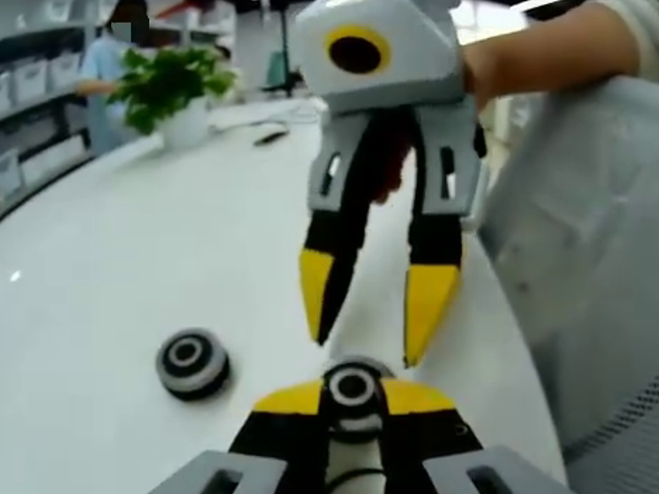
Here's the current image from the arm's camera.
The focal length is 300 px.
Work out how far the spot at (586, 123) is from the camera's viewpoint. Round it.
Approx. 16 cm.
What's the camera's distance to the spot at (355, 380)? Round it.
Approx. 13 cm.
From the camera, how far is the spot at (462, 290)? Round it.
Approx. 20 cm.
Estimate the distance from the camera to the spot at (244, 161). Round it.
Approx. 51 cm.
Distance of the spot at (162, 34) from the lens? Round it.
Approx. 230 cm.
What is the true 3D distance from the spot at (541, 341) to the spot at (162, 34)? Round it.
Approx. 379 cm.
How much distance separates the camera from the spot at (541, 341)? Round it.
Approx. 16 cm.
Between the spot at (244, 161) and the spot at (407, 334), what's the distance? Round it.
Approx. 47 cm.
